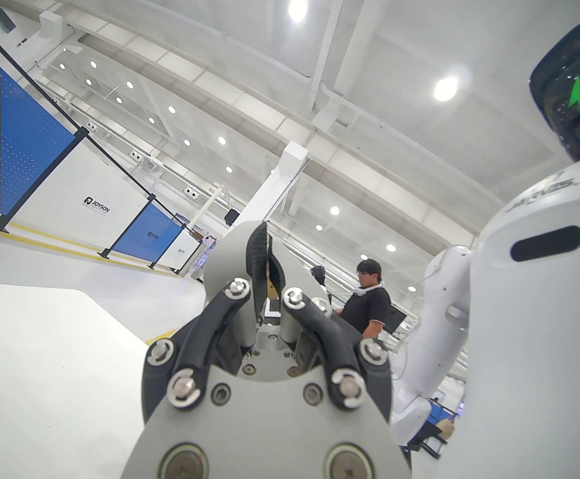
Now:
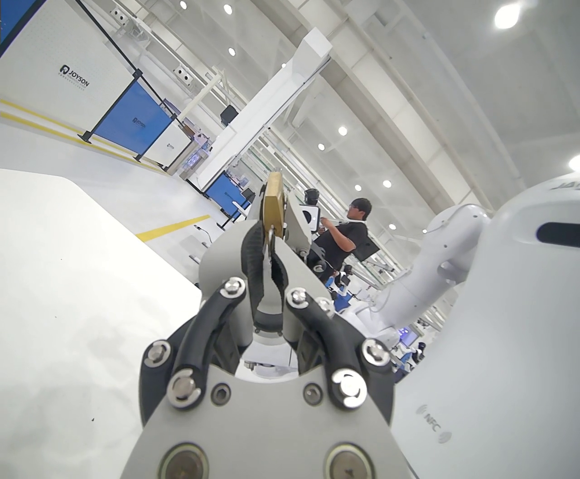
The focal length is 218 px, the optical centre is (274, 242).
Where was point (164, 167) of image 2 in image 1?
[176, 270]
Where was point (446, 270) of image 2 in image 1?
[458, 318]
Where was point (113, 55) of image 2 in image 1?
[131, 185]
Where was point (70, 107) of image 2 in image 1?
[93, 230]
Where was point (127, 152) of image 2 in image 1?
[141, 262]
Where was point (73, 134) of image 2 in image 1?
[93, 253]
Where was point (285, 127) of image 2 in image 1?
[282, 217]
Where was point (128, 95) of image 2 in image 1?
[143, 214]
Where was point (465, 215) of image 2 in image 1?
[454, 256]
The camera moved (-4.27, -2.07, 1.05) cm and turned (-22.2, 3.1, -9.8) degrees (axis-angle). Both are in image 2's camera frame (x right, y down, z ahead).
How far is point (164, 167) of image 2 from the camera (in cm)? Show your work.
In image 1: (176, 270)
Lens distortion: small
With the camera's turn undone = (176, 270) rotated by (22.2, -3.1, 9.8) degrees = (161, 164)
Disparity in x = 161 - 164 = -3 px, too small to triangulate
Depth ≈ 489.8 cm
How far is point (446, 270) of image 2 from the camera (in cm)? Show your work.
In image 1: (458, 318)
Lens distortion: too large to triangulate
Depth ≈ 40.3 cm
